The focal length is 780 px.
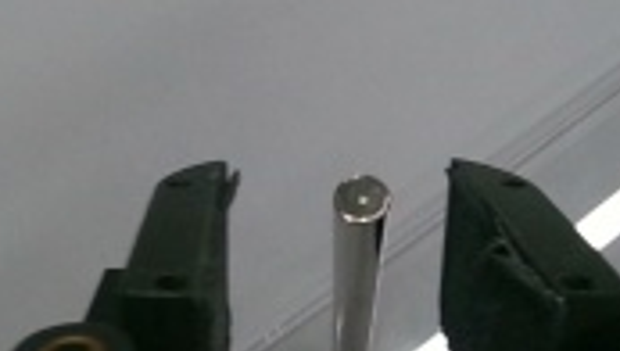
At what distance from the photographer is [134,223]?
0.16 meters

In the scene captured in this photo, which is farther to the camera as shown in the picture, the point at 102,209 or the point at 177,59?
the point at 177,59

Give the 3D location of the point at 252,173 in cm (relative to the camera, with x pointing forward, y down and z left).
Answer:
(16.7, 0.0, 1.3)

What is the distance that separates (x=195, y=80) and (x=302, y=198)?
0.04 meters

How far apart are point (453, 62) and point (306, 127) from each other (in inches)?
1.49

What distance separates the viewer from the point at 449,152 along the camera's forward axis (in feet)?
0.56

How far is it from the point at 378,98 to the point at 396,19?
0.02 meters

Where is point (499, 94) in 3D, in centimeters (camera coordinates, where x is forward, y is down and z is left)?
(17.6, -1.8, -4.2)

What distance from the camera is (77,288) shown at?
6.05 inches

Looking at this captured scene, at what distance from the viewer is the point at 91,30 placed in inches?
7.43

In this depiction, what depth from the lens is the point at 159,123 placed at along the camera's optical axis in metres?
0.17

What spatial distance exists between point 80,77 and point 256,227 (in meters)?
0.06

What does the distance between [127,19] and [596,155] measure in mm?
113

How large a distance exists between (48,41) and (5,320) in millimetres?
72

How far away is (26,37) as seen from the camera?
0.618 ft

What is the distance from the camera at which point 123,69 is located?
182mm

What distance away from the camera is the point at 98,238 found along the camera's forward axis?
159 millimetres

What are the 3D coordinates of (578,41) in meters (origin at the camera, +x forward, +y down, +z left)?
(0.184, -0.031, -0.062)

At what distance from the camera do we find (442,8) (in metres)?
0.19
